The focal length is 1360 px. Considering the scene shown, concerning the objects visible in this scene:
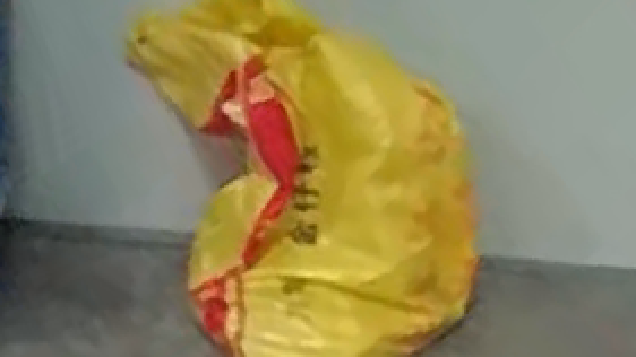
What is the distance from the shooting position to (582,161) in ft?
7.537

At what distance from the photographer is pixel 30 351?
1.862m

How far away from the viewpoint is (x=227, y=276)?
5.927ft

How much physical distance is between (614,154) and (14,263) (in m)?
0.994

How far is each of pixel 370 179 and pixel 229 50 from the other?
10.24 inches

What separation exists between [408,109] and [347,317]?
0.289 metres

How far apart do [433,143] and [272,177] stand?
0.220 meters

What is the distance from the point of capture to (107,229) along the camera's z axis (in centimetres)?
209.1

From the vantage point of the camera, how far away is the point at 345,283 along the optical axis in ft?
6.081

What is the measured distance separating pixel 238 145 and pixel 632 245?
689 mm

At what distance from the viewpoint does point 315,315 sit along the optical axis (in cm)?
179.3

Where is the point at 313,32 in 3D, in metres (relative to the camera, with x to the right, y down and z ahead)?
(-0.007, -0.197, 1.844)

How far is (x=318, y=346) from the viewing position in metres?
1.774

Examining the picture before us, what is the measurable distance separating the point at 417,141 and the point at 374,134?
0.058 meters

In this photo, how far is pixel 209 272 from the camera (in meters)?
1.852

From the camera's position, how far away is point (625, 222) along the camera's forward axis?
2.230 m

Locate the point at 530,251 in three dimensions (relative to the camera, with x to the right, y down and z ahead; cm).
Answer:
(34.8, 12.1, 226.8)

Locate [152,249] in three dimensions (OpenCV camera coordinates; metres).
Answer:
(-0.256, 0.110, 2.089)
